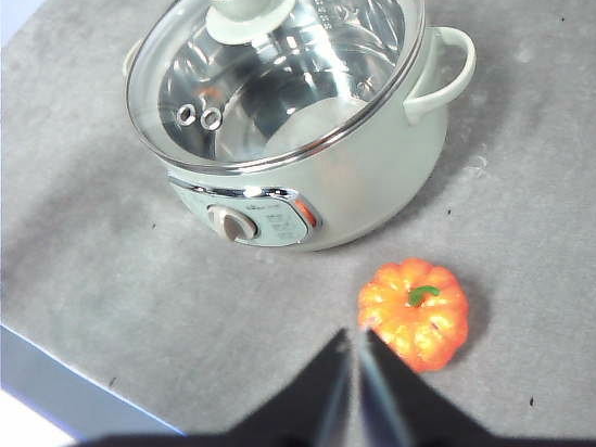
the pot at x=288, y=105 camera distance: 50.3 centimeters
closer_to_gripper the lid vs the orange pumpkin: the orange pumpkin
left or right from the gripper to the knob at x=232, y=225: left
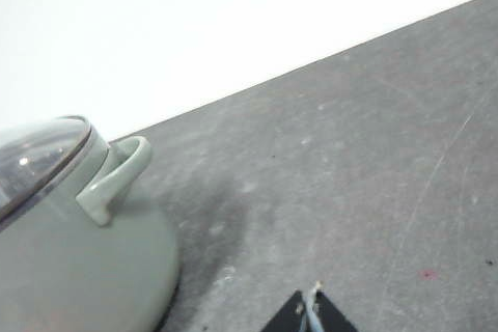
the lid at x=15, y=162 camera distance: 40.8 centimeters
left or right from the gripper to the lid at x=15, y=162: left
